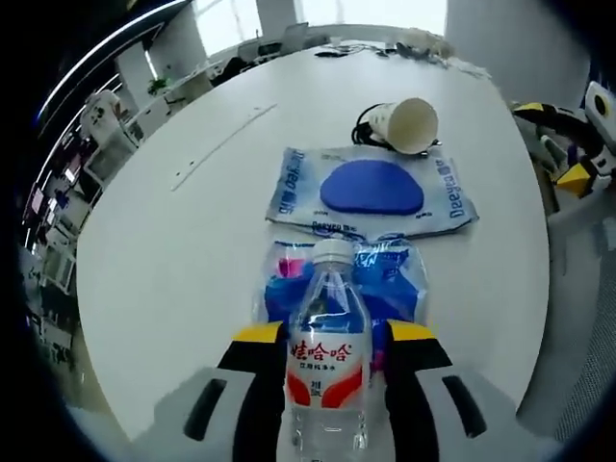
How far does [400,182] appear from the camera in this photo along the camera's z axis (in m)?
0.211

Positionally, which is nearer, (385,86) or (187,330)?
(187,330)

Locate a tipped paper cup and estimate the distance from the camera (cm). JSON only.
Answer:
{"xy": [409, 123], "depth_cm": 19.5}

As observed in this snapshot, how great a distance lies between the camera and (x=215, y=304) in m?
0.175

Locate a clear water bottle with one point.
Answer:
[329,366]

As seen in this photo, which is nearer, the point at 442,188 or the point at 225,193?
the point at 442,188

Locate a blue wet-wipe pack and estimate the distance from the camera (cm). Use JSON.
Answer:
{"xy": [371, 191], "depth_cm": 20.8}

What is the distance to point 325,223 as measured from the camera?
195 mm

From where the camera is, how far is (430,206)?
0.197 m

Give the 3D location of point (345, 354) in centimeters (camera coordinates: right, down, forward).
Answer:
(0.9, 6.4, 9.8)

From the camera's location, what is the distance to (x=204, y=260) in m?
0.202

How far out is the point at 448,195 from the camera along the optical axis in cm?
19.1

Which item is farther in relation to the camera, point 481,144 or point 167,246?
point 481,144

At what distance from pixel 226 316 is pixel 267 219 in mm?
106

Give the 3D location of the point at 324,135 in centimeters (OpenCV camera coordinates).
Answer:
(-0.6, -16.0, 29.1)

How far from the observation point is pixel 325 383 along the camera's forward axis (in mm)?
91

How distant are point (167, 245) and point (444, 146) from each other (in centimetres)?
43.7

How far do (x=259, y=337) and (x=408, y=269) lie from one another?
0.118m

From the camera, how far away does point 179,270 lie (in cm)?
19.8

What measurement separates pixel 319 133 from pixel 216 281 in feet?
0.854
